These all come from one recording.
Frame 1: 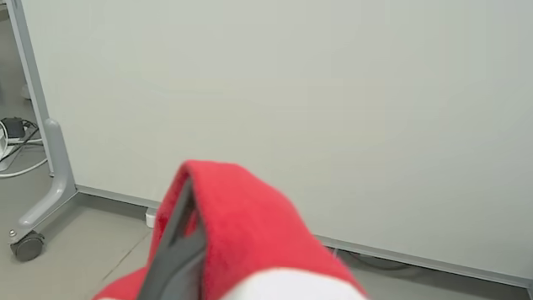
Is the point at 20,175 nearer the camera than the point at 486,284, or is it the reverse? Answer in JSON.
{"value": "point at 486,284"}
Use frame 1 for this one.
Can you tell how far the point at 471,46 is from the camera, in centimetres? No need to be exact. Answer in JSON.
{"value_cm": 57}
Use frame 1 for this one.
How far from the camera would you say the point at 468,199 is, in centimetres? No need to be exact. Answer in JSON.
{"value_cm": 67}
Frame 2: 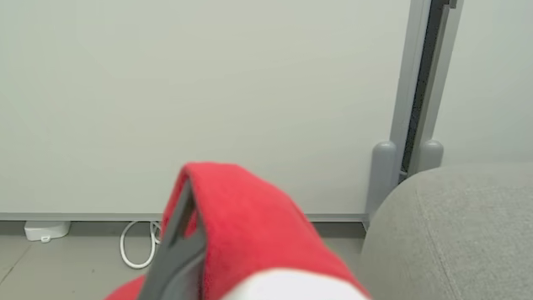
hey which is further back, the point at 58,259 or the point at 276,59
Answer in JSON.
{"value": "point at 58,259"}
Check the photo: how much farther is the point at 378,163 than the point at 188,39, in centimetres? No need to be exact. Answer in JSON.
{"value_cm": 12}
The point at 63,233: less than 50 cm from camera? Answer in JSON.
{"value": false}
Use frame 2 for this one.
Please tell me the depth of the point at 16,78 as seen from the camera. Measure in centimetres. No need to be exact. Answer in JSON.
{"value_cm": 68}
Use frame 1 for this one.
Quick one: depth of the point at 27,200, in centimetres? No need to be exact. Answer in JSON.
{"value_cm": 98}
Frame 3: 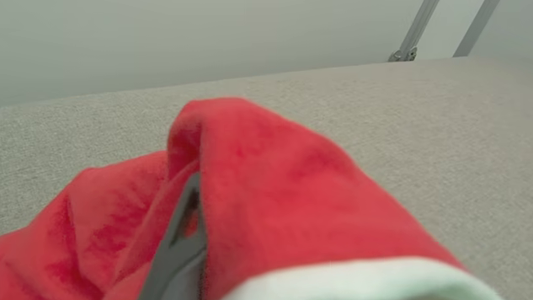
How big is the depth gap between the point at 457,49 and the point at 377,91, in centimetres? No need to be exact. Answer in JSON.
{"value_cm": 63}
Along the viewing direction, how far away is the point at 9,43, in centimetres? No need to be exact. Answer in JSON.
{"value_cm": 51}
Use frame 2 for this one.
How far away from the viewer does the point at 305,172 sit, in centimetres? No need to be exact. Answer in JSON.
{"value_cm": 79}
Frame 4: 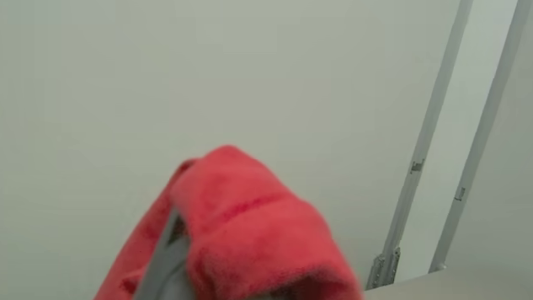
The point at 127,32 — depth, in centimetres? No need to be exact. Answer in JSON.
{"value_cm": 56}
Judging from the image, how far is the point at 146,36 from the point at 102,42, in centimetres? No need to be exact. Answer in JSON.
{"value_cm": 6}
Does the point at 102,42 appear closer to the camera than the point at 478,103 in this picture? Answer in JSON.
{"value": true}
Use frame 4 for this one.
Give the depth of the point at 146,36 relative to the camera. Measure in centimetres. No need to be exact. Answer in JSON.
{"value_cm": 58}
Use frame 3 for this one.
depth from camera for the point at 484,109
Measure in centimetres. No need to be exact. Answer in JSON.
{"value_cm": 49}
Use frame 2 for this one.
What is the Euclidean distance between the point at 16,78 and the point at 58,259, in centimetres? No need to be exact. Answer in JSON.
{"value_cm": 38}
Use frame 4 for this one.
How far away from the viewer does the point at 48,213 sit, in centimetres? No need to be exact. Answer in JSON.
{"value_cm": 58}
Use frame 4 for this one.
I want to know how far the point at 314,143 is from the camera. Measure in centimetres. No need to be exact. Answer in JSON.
{"value_cm": 89}
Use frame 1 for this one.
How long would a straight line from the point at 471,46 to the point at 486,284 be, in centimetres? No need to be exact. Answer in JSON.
{"value_cm": 47}
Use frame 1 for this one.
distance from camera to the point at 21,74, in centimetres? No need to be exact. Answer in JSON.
{"value_cm": 186}
